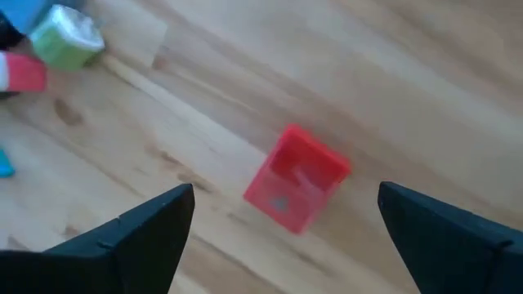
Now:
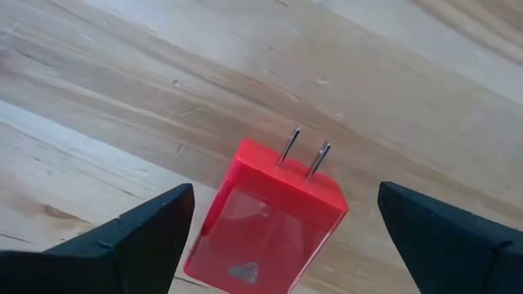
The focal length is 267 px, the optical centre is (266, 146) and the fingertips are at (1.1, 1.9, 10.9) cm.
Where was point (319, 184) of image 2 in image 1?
[333, 154]
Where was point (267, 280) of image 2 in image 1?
[292, 210]
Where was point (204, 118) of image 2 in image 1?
[269, 108]
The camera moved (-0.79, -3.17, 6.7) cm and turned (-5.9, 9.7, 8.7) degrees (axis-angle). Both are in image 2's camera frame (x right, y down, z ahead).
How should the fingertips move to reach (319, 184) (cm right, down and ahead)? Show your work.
In image 1: (333, 154)
Lens distortion: small
Without the rotation = (333, 154) rotated by (5.9, -9.7, -8.7) degrees = (285, 120)
Shift in y = 120 - 184 = -64 px
Pixels from centre = 120 - 146 = -26 px
Depth = (focal length × move down - pixels from centre × move ahead) / shift = (267 × (-3.17) - (-26) × 6.7) / (-64) = (-846.39 - (-174.2)) / (-64) = -672.19 / (-64) = 10.5 cm
Right of the camera = (x - centre x) × depth / focal length = (319 - 266) × 10.5 / 267 = 2.1 cm
Down from the camera = (y - centre y) × depth / focal length = (184 - 146) × 10.5 / 267 = 1.5 cm
From the fingertips = (right, down, depth) - fingertips = (2.1, 1.5, 10.5) - (1.1, 1.9, 10.9) = (1.0, -0.4, -0.4) cm
Between the fingers? yes
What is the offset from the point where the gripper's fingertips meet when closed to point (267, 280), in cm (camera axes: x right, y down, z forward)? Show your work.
In image 1: (292, 210)
Lens distortion: small
Without the rotation = (292, 210) rotated by (5.9, -9.7, -8.7) degrees = (254, 180)
Shift in y = 180 - 280 = -100 px
Pixels from centre = 180 - 146 = 34 px
Depth = (focal length × move down - pixels from centre × move ahead) / shift = (267 × (-3.17) - 34 × 6.7) / (-100) = (-846.39 - 227.8) / (-100) = -1074.19 / (-100) = 10.7 cm
Right of the camera = (x - centre x) × depth / focal length = (267 - 266) × 10.7 / 267 = 0.0 cm
Down from the camera = (y - centre y) × depth / focal length = (280 - 146) × 10.7 / 267 = 5.4 cm
From the fingertips = (right, down, depth) - fingertips = (0.0, 5.4, 10.7) - (1.1, 1.9, 10.9) = (-1.1, 3.5, -0.2) cm
Between the fingers? no
